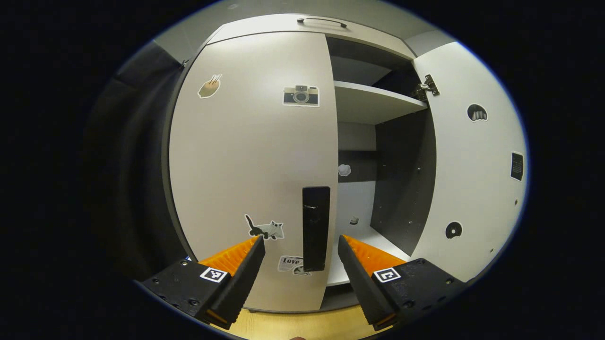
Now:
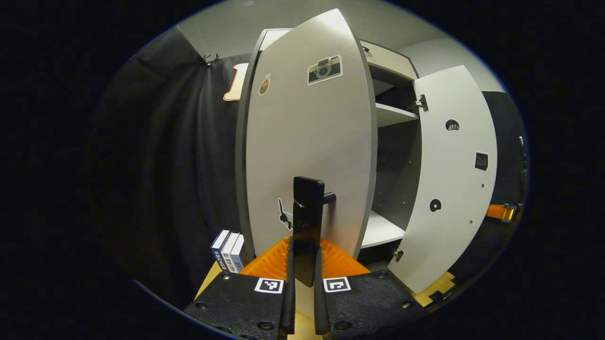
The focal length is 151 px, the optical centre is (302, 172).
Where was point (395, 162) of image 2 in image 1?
[399, 168]
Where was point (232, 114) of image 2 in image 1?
hidden
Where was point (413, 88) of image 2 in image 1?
[414, 69]
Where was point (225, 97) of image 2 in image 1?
hidden
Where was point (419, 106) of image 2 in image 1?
[425, 91]
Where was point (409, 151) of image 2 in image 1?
[418, 153]
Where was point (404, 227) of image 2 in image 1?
[410, 254]
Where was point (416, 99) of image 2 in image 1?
[420, 82]
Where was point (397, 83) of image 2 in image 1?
[393, 66]
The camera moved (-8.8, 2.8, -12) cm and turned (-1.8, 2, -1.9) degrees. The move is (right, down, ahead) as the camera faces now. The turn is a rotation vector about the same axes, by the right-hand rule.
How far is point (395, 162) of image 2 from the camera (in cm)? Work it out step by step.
Same point in image 1: (399, 168)
Lens distortion: too large to triangulate
Estimated depth ~ 50.1 cm
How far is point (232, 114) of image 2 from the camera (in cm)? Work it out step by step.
Same point in image 1: hidden, so can't triangulate
Estimated depth ~ 65.7 cm
